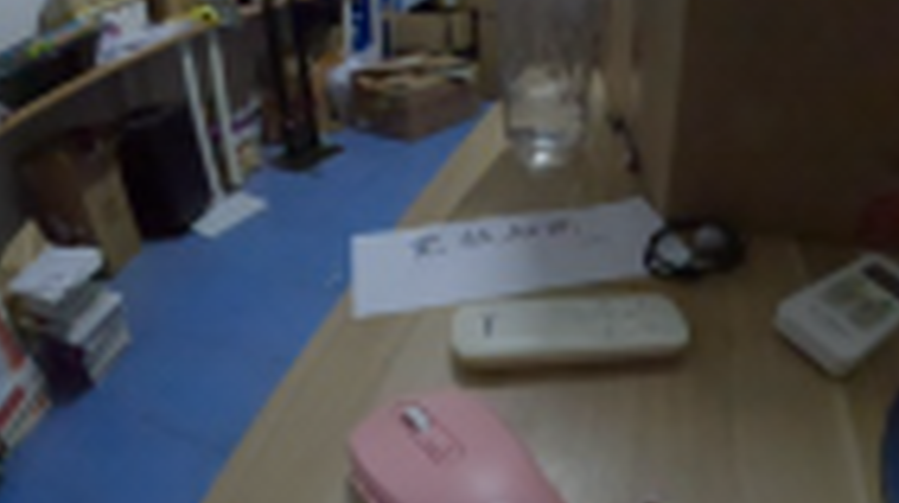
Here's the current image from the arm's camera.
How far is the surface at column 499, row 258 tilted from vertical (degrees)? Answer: 90
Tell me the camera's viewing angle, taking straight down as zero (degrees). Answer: 59
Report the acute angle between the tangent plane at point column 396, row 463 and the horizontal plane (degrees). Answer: 12
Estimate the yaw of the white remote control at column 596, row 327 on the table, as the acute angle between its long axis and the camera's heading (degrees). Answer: 86
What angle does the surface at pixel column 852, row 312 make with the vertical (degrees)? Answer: 88
